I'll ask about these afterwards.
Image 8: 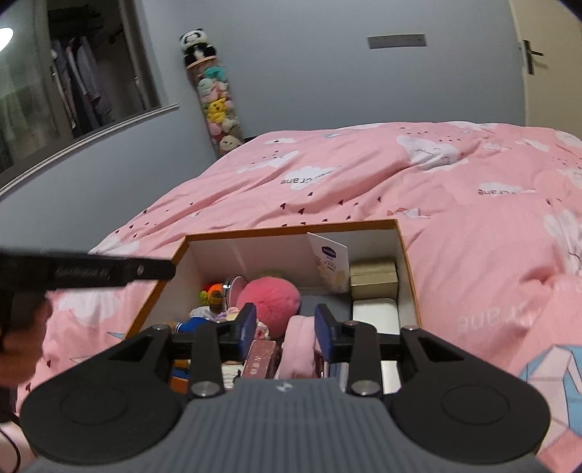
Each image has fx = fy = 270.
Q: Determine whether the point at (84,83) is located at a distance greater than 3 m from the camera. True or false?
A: false
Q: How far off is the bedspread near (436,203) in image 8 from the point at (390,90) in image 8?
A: about 1.59 m
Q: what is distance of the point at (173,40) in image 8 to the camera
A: about 1.67 m
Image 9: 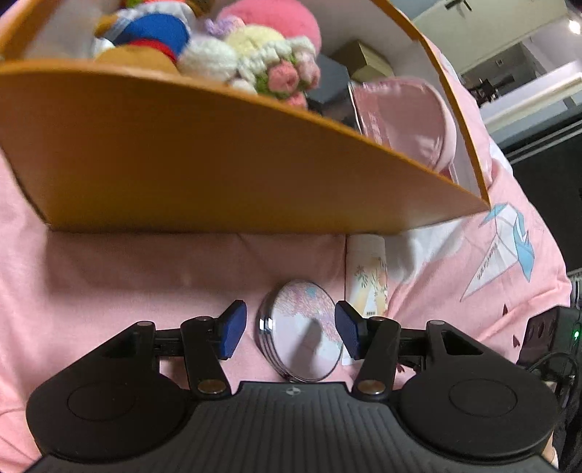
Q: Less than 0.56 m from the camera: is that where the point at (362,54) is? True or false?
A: true
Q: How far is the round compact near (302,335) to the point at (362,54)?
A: about 0.27 m
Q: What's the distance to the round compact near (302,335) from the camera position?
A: about 0.16 m
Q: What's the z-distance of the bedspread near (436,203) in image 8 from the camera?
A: about 0.51 m
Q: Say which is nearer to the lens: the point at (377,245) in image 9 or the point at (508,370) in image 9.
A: the point at (508,370) in image 9
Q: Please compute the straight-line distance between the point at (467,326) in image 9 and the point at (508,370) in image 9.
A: about 0.25 m
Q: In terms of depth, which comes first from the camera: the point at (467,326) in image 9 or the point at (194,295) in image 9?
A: the point at (194,295) in image 9
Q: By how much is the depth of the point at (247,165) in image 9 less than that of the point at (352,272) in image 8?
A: 0.27 m
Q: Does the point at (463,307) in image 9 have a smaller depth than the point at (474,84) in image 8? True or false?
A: true
